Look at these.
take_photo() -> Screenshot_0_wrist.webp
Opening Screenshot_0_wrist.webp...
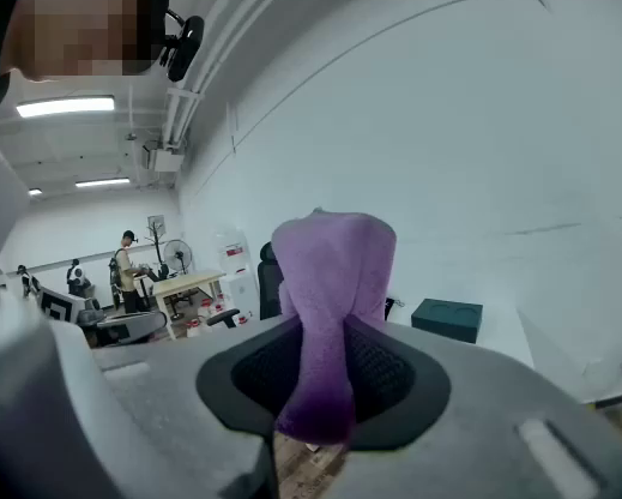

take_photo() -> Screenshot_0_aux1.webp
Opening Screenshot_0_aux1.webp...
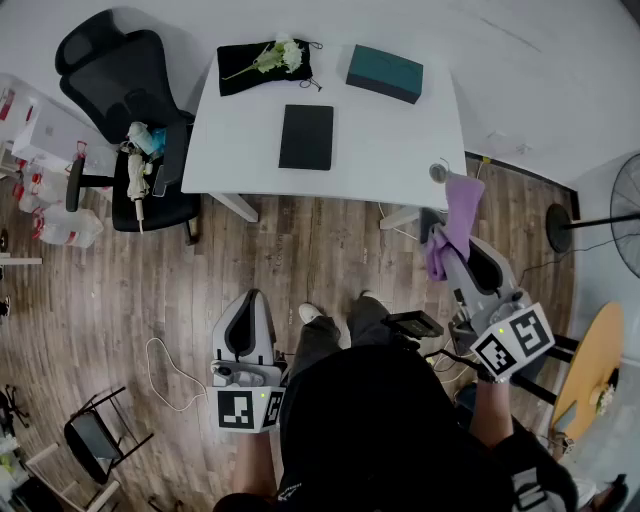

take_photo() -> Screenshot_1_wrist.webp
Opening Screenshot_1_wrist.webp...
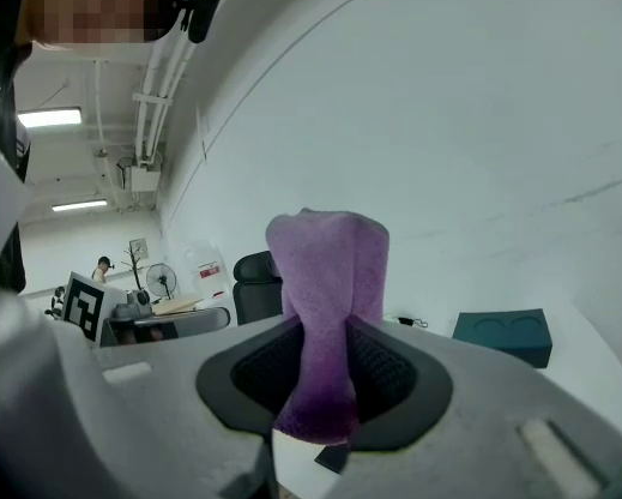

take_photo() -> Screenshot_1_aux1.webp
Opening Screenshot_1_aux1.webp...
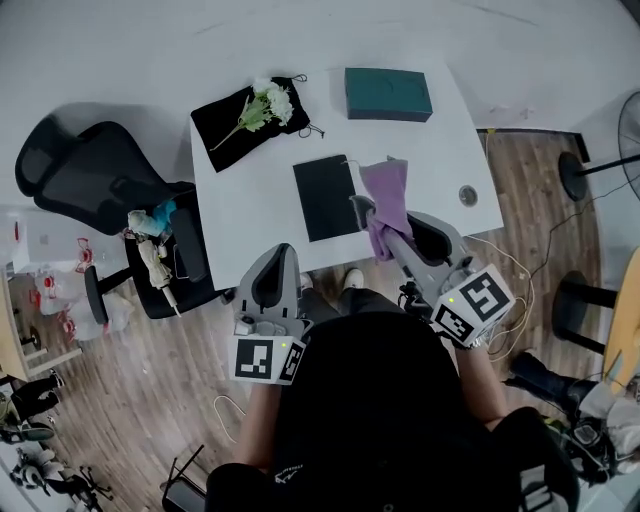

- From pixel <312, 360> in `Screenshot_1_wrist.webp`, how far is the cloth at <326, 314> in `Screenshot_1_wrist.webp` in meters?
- 0.03 m
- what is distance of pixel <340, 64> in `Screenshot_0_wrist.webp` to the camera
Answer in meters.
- 0.72 m
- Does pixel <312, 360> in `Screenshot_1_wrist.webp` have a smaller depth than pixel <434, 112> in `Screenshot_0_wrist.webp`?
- yep
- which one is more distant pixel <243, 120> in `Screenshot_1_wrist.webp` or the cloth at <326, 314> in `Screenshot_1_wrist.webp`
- pixel <243, 120> in `Screenshot_1_wrist.webp`
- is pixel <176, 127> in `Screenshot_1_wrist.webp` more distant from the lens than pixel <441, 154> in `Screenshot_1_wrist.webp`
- yep
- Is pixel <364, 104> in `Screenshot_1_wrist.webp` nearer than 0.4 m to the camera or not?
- nope
